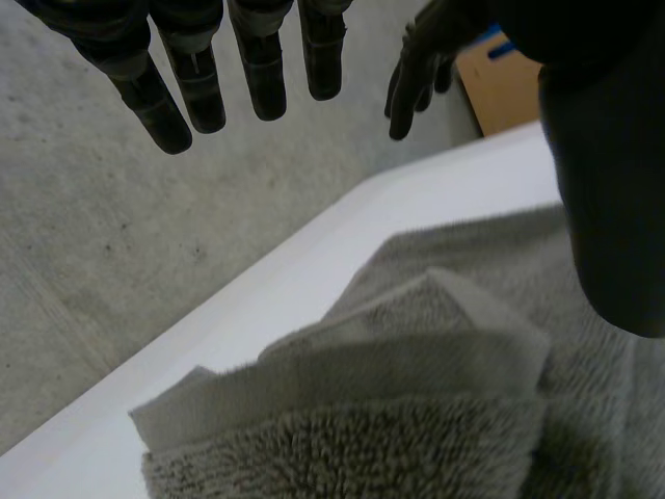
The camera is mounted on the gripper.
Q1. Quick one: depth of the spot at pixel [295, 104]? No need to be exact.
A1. 84 centimeters

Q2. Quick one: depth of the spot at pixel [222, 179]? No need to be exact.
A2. 72 centimeters

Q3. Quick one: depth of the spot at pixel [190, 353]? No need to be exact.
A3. 49 centimeters

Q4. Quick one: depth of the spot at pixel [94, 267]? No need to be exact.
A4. 58 centimeters

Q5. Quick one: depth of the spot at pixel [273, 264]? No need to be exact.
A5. 68 centimeters

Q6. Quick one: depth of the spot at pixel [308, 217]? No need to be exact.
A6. 83 centimeters

